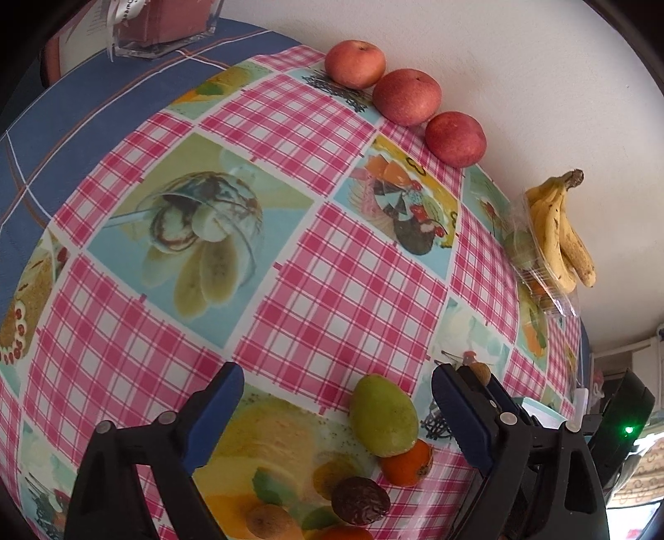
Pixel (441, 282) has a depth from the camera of 196mm.
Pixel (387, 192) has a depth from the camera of 194mm.
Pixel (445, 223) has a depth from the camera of 219mm.
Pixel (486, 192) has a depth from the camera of 293mm.
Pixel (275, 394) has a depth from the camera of 129mm.
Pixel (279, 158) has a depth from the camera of 162mm.
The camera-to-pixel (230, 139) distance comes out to 150mm.
